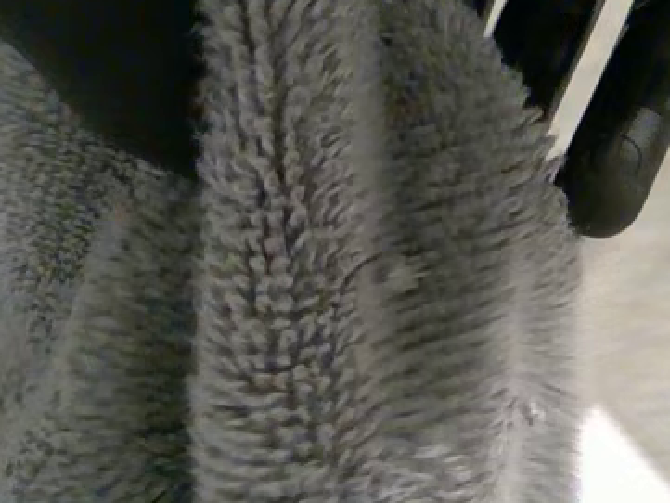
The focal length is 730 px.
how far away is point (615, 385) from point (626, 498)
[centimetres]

11.5

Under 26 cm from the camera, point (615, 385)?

No.

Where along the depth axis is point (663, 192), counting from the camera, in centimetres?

60.6

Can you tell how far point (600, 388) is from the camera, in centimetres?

64.4

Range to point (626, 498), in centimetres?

54.7

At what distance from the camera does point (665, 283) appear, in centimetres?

60.8

